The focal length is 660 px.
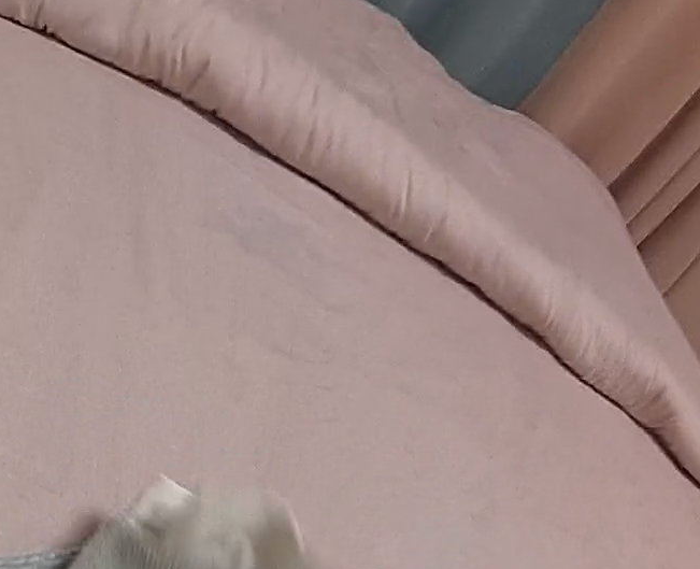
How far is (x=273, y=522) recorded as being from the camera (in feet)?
0.869

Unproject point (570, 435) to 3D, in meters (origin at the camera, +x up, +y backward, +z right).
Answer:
(-0.131, -0.600, 0.217)

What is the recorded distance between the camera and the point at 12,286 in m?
0.272

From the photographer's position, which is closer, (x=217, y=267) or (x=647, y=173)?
(x=217, y=267)

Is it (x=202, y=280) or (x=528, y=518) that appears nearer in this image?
(x=202, y=280)

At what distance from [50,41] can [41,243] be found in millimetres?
280

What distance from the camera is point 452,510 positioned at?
37.9 centimetres

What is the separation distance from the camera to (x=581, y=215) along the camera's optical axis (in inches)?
43.88

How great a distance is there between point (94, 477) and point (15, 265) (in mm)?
118

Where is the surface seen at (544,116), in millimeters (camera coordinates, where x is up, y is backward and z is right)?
(383, -1419, 452)

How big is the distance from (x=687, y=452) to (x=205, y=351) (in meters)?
0.747

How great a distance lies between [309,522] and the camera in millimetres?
287

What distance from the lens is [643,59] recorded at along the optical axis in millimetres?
1360

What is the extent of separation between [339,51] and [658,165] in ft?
3.371

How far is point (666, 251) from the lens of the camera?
1651mm

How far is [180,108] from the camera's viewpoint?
1.774ft

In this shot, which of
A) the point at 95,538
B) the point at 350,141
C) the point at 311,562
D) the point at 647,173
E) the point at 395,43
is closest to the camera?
the point at 95,538

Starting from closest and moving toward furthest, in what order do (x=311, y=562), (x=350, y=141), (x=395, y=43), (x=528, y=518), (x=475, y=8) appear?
(x=311, y=562), (x=528, y=518), (x=350, y=141), (x=395, y=43), (x=475, y=8)

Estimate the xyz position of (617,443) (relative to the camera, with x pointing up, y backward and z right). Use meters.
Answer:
(-0.158, -0.691, 0.311)

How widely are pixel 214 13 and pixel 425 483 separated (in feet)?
1.398

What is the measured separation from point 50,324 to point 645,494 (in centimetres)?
64.2

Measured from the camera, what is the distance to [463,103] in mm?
1122

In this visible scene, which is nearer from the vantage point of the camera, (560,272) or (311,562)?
(311,562)
